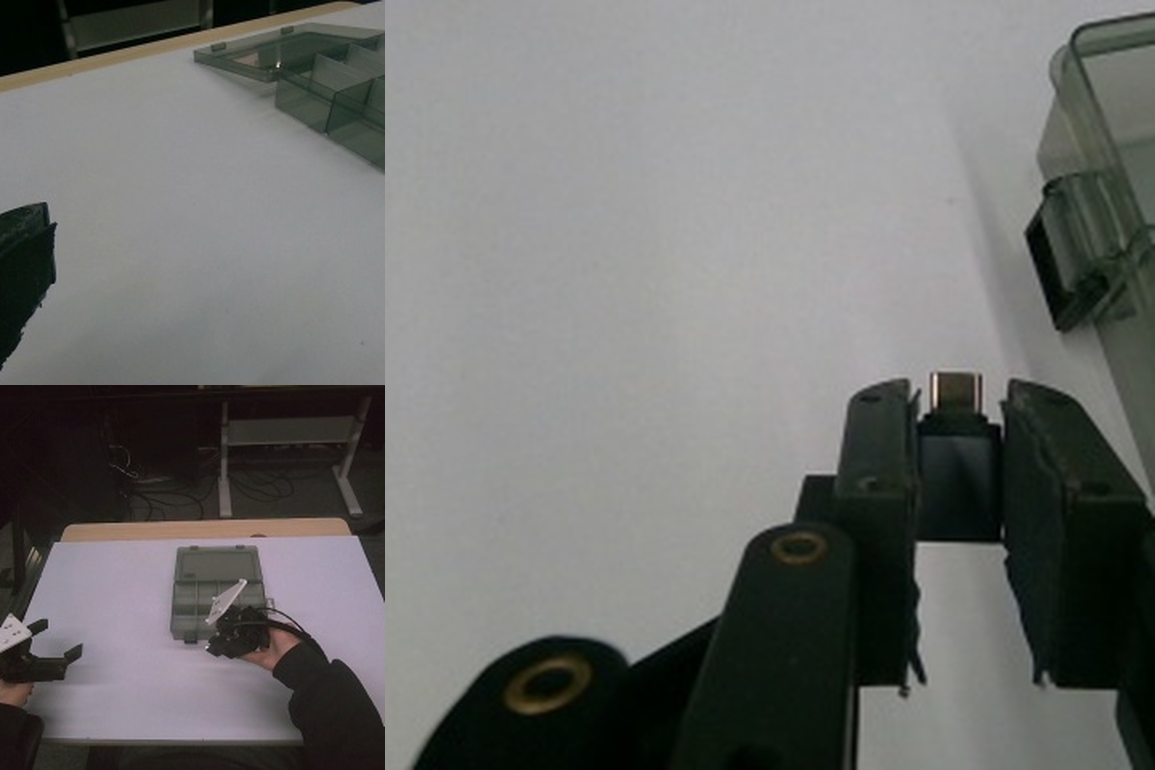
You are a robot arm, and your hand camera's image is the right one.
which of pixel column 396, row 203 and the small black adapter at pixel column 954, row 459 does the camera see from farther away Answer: pixel column 396, row 203
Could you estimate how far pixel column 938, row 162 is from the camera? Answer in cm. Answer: 18.0
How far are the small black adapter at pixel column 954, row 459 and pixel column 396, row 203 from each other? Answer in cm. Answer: 17.5
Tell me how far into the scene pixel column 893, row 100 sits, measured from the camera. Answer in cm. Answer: 18.7
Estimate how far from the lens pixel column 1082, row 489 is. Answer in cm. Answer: 6.7
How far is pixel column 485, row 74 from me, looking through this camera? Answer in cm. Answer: 21.0
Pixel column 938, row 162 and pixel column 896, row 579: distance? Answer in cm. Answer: 13.8
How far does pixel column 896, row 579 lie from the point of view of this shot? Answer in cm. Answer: 7.1
